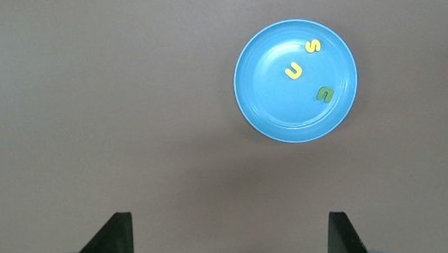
Query: Looking at the picture, what's the actual width of the blue plate? A rough figure will do. Write numbers in words.
Result: twenty centimetres
